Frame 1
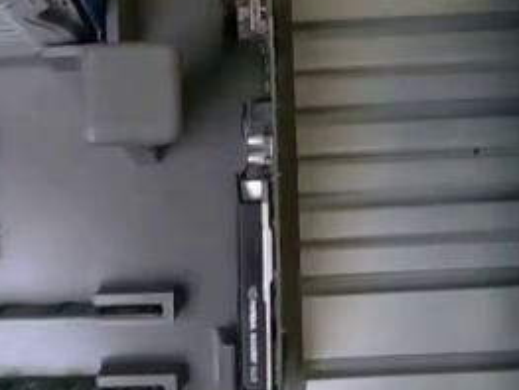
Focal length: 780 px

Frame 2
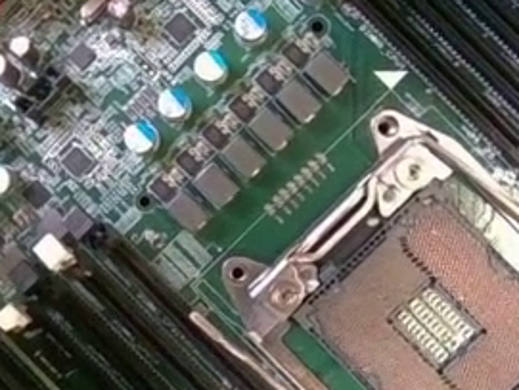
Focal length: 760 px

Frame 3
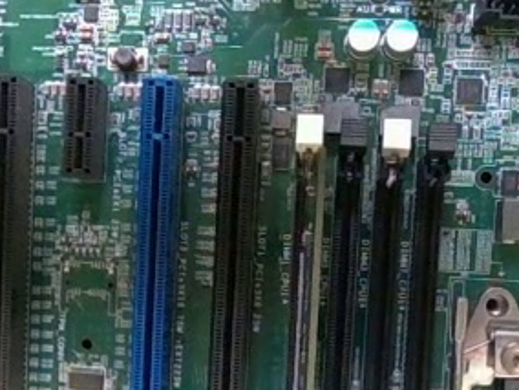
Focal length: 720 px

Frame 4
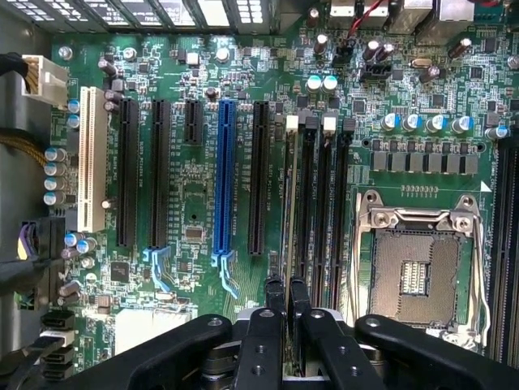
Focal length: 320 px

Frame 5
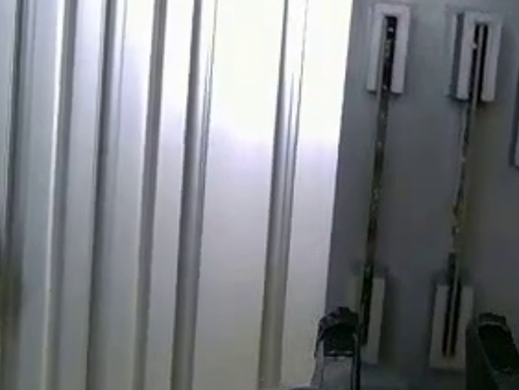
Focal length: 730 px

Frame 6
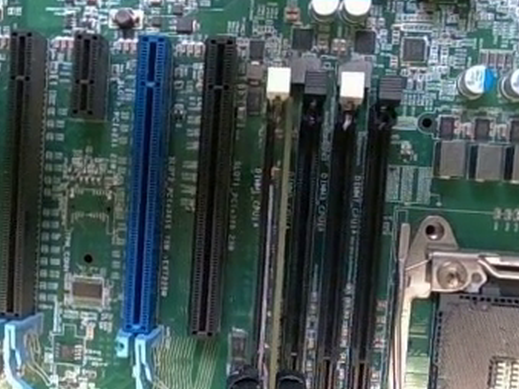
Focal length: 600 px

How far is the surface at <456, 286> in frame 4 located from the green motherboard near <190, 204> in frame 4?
16.8 cm
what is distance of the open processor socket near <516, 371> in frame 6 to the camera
18.4 cm
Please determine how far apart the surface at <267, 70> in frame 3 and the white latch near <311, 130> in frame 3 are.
2.9 cm
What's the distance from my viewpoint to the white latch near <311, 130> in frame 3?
17.3 cm
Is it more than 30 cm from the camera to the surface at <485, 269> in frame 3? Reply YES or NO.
NO
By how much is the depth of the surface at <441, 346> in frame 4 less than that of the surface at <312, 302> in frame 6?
9.7 cm
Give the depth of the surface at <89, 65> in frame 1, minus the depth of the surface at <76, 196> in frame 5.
-11.6 cm
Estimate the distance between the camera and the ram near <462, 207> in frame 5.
30.1 cm
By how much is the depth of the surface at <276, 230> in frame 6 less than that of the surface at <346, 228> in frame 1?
18.9 cm
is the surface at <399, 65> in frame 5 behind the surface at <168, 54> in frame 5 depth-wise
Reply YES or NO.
NO
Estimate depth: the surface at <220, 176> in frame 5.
32.7 cm
